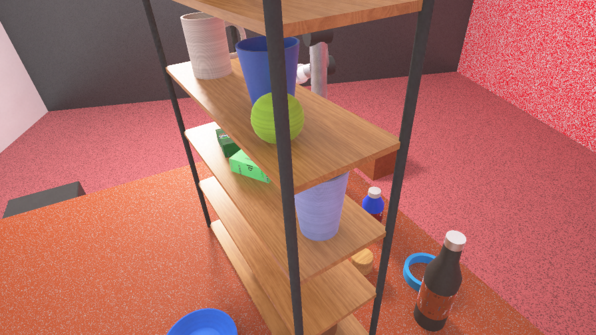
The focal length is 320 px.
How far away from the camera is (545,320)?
153.7cm

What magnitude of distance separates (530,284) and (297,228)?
181.6 centimetres

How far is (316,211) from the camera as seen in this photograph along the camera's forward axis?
39.9 centimetres

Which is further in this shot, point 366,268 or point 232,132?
point 366,268

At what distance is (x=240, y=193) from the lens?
529 millimetres

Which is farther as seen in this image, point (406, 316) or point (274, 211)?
point (406, 316)

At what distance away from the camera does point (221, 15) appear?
292 mm

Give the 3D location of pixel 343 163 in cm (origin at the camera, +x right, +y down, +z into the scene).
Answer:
(4.7, -0.4, 33.4)

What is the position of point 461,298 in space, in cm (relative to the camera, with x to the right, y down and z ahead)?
(34.3, 27.6, 67.9)

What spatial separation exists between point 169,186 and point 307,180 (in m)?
0.848

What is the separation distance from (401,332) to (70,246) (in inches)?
32.99

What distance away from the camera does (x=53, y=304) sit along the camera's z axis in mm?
711

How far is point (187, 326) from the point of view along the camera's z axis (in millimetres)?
644

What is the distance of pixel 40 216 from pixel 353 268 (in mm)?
942

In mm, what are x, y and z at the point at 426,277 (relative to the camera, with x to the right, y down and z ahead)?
(228, 196, 575)

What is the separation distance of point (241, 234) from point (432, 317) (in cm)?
39.5

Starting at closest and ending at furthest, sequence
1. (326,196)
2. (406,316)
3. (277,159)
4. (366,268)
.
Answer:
(277,159)
(326,196)
(406,316)
(366,268)

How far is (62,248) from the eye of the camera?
0.847m

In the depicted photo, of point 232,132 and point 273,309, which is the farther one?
point 273,309

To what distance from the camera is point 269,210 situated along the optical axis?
49.3 cm

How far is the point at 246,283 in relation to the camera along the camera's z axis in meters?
0.723

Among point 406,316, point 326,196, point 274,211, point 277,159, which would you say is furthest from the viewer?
point 406,316

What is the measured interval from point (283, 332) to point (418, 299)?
0.268m
